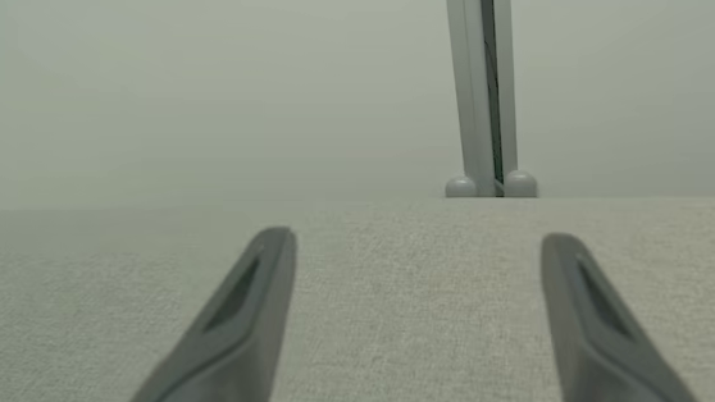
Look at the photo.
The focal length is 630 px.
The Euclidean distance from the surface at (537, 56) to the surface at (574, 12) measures 0.060 meters.
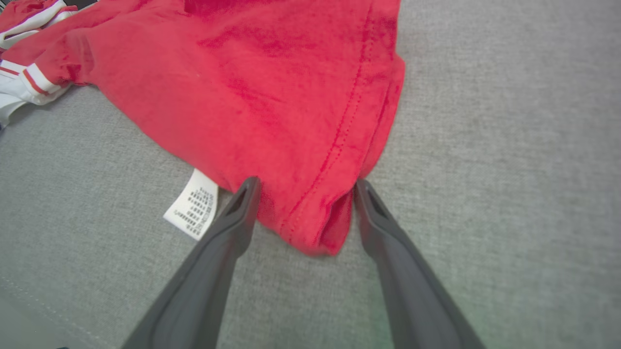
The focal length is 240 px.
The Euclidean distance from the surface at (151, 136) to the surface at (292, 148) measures 0.092 meters.
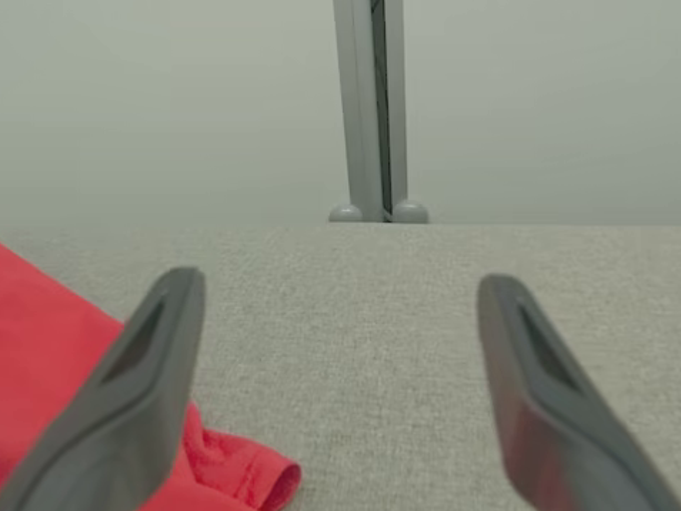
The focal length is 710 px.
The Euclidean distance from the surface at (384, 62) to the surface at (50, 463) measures 0.674 meters.
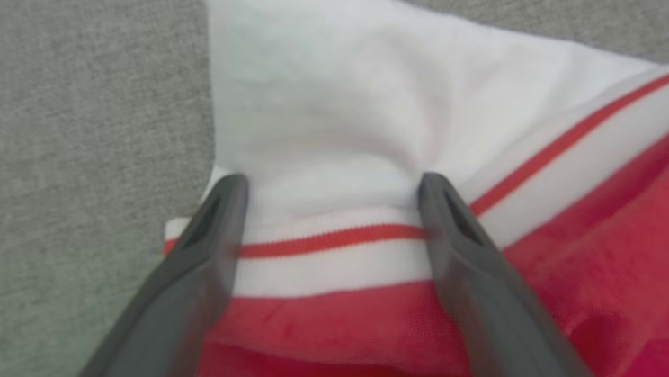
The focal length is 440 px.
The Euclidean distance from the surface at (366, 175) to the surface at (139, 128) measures 0.055 meters.
